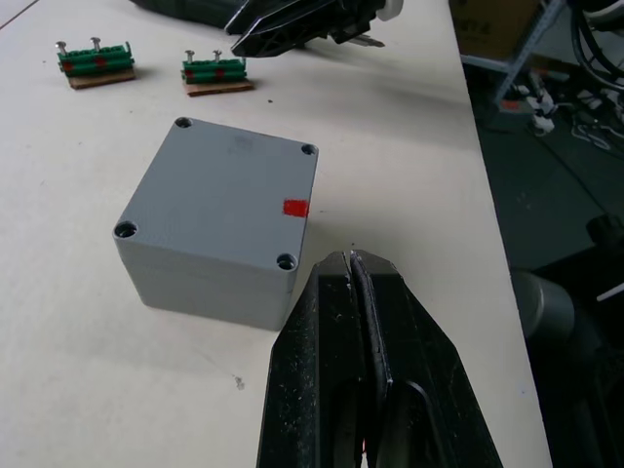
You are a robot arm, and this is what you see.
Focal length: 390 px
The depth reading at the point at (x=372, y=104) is 31.5 cm.
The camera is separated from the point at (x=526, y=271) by 38.1 cm.
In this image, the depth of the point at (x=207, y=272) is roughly 15.2 cm.
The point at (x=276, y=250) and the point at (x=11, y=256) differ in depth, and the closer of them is the point at (x=276, y=250).
